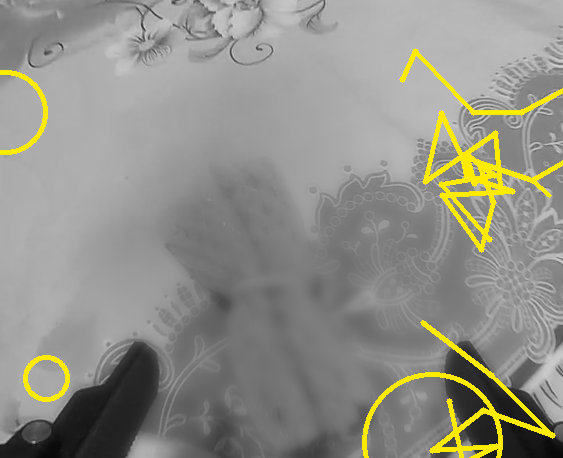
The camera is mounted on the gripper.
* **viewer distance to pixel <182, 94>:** 259 mm.
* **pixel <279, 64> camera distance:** 260 mm.
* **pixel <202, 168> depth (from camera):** 230 mm.
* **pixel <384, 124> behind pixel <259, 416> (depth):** 90 mm.
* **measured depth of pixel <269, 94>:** 248 mm.
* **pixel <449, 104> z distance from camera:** 227 mm.
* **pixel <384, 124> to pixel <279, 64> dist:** 83 mm.
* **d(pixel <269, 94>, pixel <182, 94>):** 58 mm.
